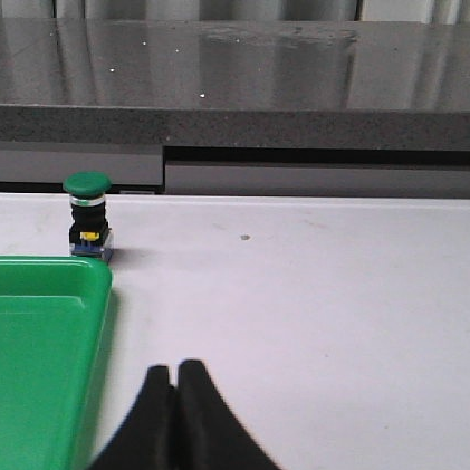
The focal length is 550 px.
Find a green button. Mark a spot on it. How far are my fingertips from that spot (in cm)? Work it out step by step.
Where the fingertips would meet: at (185, 406), depth ≈ 11.7 cm
Green button: at (87, 183), depth ≈ 43.9 cm
Ahead = object depth - fingertip depth = 43.9 - 11.7 = 32.2 cm
Right of the fingertips ≈ -7.0 cm
Down from the fingertips ≈ -8.9 cm
Total distance = √(ahead² + right² + down²) = √(32.2² + (-7.0)² + (-8.9)²) = 34.1 cm
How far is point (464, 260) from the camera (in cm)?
48.4
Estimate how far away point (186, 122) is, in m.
0.551
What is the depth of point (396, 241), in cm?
51.3
